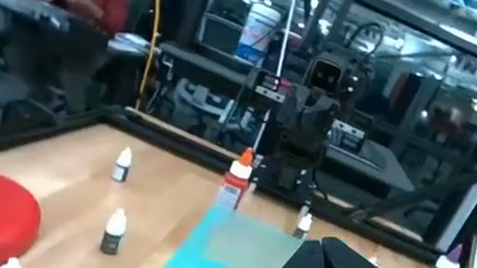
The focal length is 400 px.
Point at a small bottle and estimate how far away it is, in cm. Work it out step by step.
Location: (116, 222)
Endpoints: (108, 253), (121, 209)
Size in pixels = sqrt((121 - 108)^2 + (253 - 209)^2) = 46 px
Real size ≈ 4.8 cm
Depth = focal length * real size / size in pixels = 400 * 4.8 / 46 = 41.7 cm
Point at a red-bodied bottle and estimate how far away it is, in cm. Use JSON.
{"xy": [233, 188], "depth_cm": 54.4}
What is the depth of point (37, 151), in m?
0.548
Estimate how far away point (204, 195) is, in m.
0.650
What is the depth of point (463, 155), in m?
3.141
